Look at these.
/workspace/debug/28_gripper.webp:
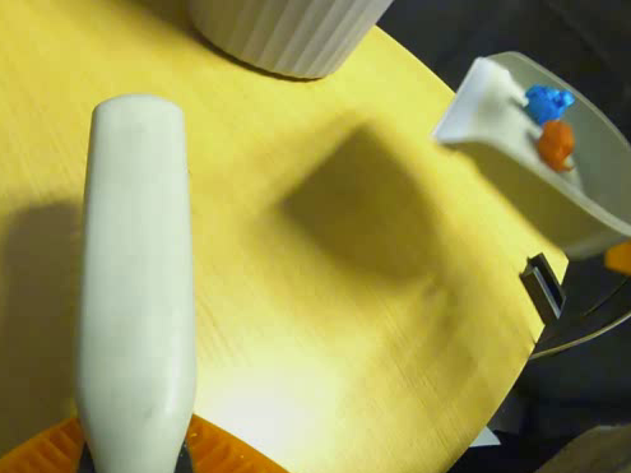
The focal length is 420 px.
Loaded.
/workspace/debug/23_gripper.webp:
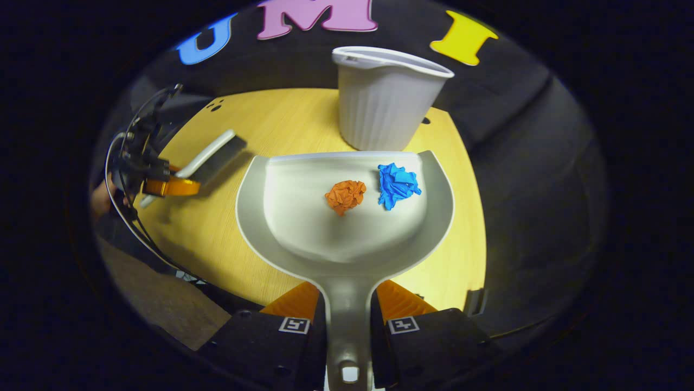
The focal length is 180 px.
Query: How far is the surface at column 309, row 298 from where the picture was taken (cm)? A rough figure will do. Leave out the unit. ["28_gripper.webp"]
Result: 21
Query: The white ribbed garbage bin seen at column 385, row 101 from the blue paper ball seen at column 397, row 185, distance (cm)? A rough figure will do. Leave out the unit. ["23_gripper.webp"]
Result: 13
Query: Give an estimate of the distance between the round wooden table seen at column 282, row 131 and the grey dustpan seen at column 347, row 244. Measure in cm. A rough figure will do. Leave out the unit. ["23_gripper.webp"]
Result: 31
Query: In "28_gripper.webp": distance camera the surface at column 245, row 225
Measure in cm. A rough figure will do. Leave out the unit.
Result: 21
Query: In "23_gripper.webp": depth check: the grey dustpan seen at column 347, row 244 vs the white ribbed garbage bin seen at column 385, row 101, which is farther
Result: white ribbed garbage bin
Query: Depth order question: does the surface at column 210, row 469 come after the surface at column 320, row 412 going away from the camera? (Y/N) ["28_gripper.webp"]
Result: N.
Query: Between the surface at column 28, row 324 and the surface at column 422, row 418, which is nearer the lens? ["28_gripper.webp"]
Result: surface at column 28, row 324
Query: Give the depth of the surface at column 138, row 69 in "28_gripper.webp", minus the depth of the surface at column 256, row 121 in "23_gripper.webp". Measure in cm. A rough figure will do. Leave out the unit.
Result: -14
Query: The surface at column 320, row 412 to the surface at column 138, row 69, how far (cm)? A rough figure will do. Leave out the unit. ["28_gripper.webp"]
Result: 24
